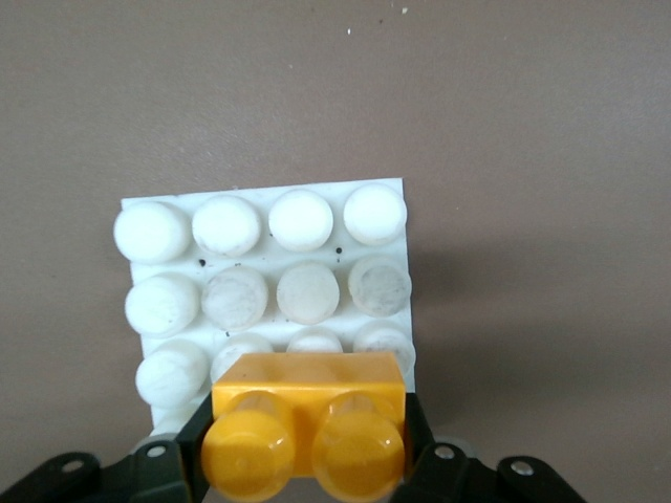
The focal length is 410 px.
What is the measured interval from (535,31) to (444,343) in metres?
0.16

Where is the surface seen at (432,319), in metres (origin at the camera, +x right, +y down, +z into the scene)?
(0.047, 0.032, 0.203)

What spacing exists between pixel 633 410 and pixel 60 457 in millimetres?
259

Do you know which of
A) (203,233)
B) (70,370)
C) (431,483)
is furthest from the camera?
(70,370)

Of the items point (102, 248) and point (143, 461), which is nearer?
point (143, 461)

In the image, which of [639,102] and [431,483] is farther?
[639,102]

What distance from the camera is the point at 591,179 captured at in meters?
0.20

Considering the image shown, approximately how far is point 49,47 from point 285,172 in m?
0.12

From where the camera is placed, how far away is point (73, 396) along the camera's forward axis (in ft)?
0.64

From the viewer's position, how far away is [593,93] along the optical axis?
0.20 metres

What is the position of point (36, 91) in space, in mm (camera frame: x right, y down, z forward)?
(-134, -73, 178)

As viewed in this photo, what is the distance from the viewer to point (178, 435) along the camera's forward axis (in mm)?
123

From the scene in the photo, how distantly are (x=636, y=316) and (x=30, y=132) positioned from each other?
30.8cm

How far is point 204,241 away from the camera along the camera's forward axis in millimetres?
175

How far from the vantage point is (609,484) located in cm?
22.1

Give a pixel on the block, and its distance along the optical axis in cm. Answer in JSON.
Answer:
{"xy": [306, 424], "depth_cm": 13.1}

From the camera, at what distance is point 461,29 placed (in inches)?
7.39

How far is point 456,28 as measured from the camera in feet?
0.61
